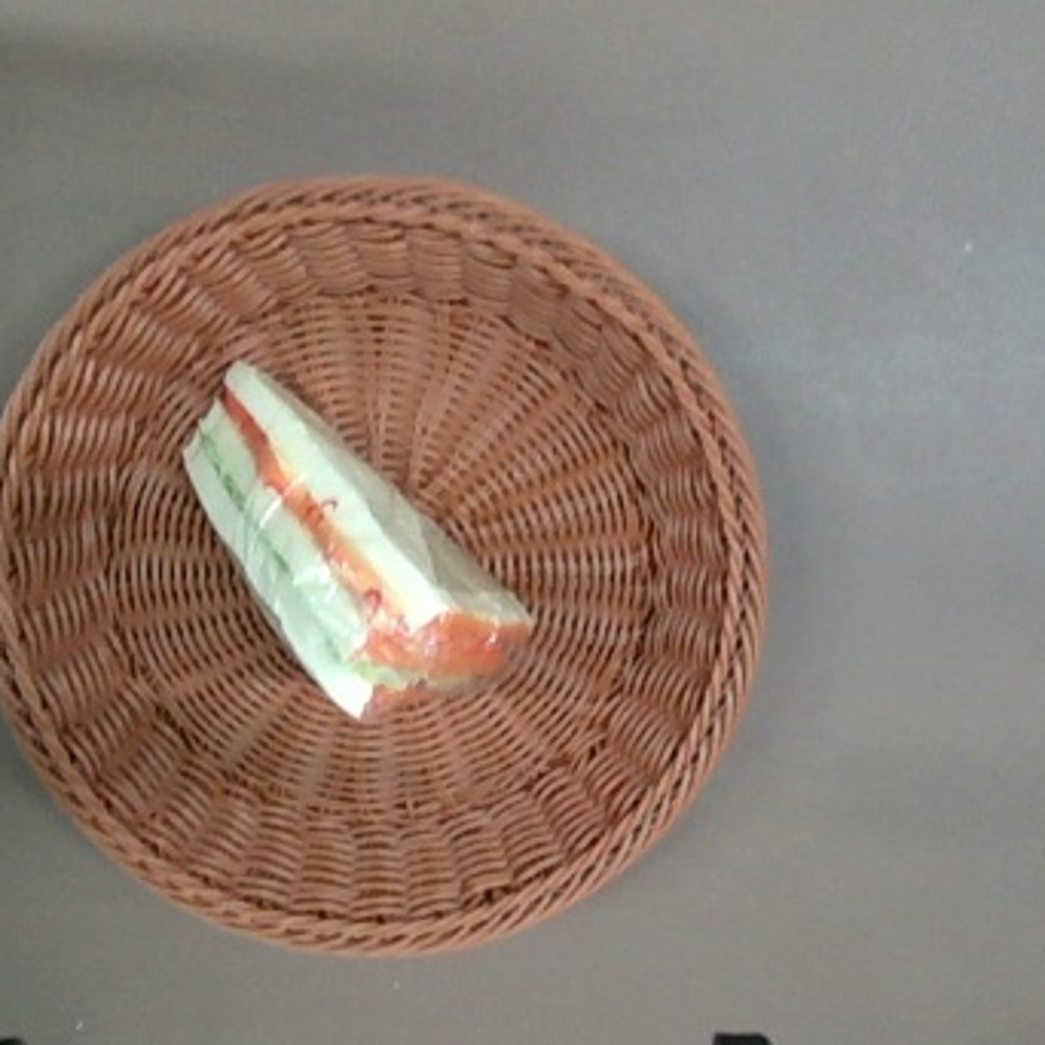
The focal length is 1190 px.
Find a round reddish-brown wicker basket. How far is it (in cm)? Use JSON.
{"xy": [129, 737], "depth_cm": 47.4}
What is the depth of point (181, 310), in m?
0.442
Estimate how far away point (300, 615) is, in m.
0.385
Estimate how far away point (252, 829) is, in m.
0.486
